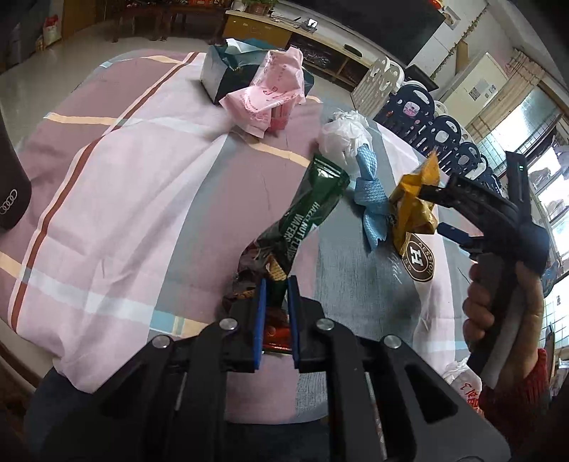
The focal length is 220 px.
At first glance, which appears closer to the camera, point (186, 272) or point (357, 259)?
point (186, 272)

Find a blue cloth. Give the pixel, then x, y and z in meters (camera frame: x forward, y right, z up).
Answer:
(370, 192), at (0.237, 0.111, 0.042)

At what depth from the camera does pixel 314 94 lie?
1.254ft

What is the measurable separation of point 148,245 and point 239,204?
0.088 metres

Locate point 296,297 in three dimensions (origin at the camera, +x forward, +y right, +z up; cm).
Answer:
(9.4, 1.0, -3.1)

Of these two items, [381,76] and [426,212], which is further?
[381,76]

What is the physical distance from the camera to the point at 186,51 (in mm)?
319

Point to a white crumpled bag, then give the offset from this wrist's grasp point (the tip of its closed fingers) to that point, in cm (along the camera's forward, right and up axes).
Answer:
(343, 137), offset (10.6, 8.2, 14.3)

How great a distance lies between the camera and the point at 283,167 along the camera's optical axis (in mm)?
241

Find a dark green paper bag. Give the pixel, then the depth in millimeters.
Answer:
(231, 68), 216 millimeters

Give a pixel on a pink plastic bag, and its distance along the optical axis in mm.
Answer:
(270,92), 214 mm

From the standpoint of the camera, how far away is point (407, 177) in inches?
8.65

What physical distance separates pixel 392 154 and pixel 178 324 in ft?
1.491

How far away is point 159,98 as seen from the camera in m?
0.229

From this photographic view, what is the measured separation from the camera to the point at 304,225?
103mm

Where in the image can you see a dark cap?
(11, 192)

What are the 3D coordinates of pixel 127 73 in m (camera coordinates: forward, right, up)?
(0.236, -0.253, 0.265)

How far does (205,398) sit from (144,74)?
416 millimetres

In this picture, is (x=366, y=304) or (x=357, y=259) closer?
(x=366, y=304)

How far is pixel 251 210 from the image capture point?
0.199m

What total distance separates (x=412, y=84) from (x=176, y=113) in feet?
5.073

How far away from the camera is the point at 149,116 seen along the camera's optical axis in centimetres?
20.9

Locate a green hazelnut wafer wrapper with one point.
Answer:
(309, 210)
